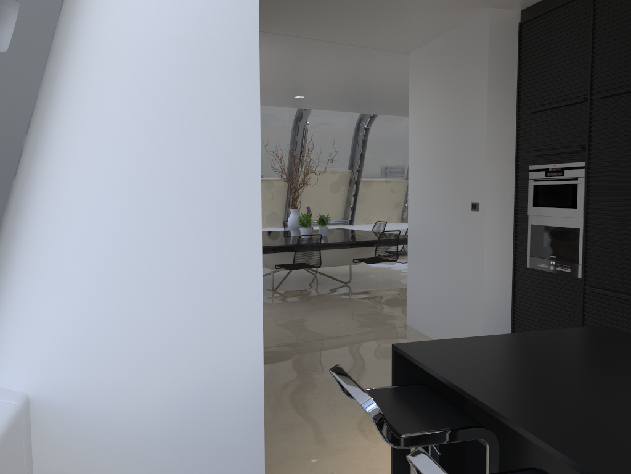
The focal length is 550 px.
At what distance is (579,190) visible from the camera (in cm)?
381

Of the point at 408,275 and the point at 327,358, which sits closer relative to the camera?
the point at 327,358

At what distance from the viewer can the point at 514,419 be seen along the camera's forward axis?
1435 mm

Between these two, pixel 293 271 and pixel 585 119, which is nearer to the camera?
pixel 585 119

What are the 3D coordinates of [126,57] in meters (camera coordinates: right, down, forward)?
(-0.78, -0.74, 2.25)

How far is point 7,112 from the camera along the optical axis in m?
2.08

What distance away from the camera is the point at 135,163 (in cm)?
229

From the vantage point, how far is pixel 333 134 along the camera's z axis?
37.2 feet

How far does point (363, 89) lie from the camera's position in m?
7.73

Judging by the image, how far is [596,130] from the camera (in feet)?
12.0

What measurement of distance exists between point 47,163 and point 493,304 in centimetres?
358

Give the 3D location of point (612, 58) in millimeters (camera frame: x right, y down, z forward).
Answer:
(1914, -1150, 3524)

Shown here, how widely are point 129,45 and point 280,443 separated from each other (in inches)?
89.1

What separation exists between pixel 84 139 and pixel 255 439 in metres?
1.51

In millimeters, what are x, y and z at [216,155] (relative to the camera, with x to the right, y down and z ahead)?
(-429, -354, 2372)

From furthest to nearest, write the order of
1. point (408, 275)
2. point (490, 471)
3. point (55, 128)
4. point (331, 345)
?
point (408, 275) → point (331, 345) → point (55, 128) → point (490, 471)

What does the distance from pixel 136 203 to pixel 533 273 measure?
10.6ft

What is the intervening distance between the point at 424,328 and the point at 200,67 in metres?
3.99

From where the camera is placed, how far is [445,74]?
16.5 ft

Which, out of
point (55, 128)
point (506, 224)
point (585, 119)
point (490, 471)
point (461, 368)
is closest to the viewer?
point (490, 471)

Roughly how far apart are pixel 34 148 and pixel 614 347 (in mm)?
2401

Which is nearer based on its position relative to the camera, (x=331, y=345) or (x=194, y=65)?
(x=194, y=65)

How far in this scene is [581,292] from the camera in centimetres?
383
